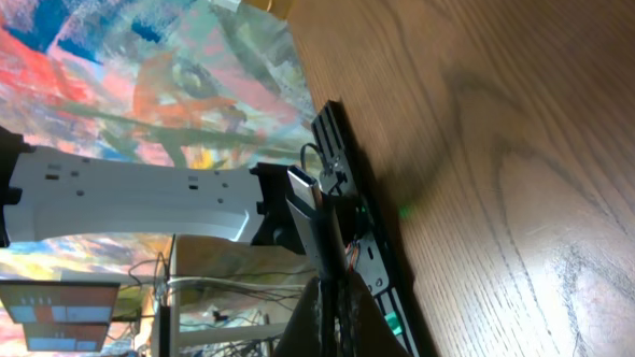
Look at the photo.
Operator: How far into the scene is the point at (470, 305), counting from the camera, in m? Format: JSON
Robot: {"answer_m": 0.324}
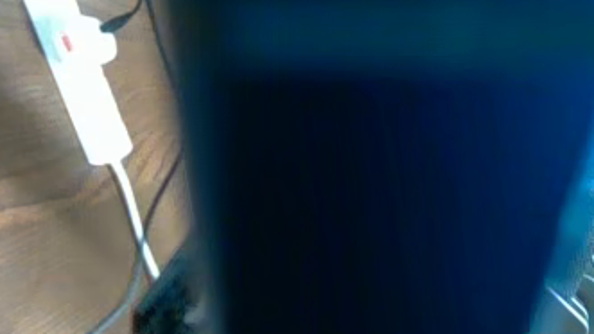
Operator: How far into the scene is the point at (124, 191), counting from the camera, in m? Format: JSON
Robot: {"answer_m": 0.666}
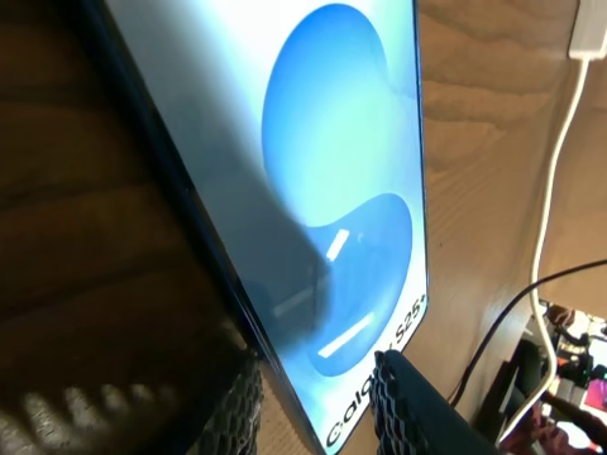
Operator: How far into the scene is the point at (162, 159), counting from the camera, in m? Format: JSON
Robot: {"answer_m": 0.063}
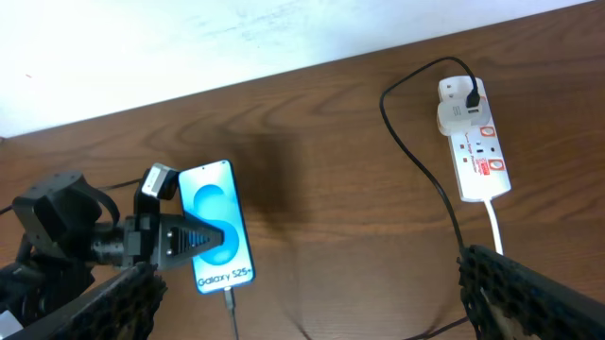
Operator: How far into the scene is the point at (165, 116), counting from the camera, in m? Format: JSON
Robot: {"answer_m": 0.703}
